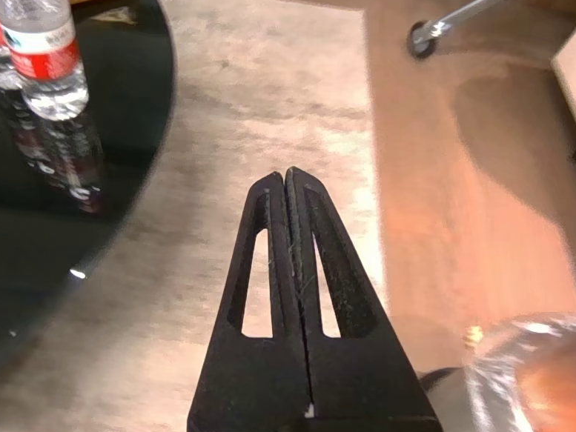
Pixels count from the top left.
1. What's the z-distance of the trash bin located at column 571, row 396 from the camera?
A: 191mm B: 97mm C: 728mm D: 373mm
C: 728mm
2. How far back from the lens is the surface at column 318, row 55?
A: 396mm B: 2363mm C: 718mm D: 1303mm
D: 1303mm
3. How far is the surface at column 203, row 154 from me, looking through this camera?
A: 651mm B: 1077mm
B: 1077mm
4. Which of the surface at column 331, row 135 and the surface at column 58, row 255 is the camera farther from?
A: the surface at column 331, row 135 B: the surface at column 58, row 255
A: the surface at column 331, row 135
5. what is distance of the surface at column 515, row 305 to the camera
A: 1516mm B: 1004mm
B: 1004mm
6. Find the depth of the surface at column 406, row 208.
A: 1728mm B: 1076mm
B: 1076mm
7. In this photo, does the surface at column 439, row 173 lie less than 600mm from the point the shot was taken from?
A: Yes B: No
B: No
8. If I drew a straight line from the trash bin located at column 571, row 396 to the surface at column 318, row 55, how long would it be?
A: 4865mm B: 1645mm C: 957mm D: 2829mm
C: 957mm
